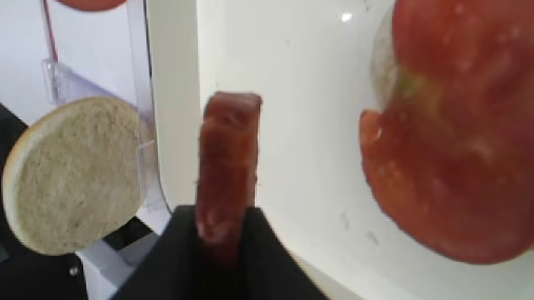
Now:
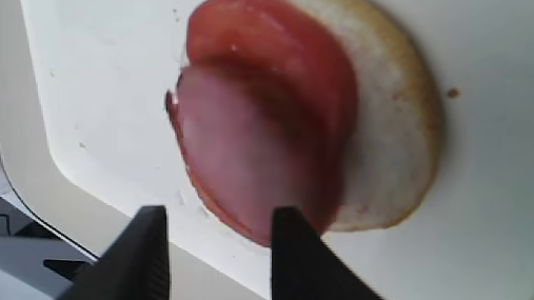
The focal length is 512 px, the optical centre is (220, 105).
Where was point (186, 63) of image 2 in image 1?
[389, 44]
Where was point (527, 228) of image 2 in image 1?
out of view
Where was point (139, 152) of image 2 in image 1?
[304, 165]
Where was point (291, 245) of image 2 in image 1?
on the gripper
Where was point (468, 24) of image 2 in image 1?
out of view
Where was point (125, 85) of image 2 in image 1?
[298, 90]
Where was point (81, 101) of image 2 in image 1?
hidden
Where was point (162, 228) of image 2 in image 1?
on the gripper
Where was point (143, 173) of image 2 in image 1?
[306, 190]
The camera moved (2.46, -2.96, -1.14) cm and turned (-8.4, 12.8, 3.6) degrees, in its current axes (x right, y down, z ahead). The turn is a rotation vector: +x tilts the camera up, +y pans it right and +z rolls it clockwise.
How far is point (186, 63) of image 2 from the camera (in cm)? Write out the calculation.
In image 1: (389, 44)
Lens distortion: small
Corrected for the turn = (389, 44) rotated by (8.4, -12.8, -3.6) degrees = (266, -37)
Parallax in y = -37 - 63 = -100 px
Pixels from centre = -37 - 105 = -142 px
Depth = (focal length * move down - pixels from centre * move ahead) / parallax = (512 * (-2.96) - (-142) * (-1.14)) / (-100) = (-1515.52 - 161.88) / (-100) = -1677.4 / (-100) = 16.8 cm
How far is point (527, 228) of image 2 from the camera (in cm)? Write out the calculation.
In image 1: out of view, so can't triangulate
Estimated depth ~ 14.5 cm
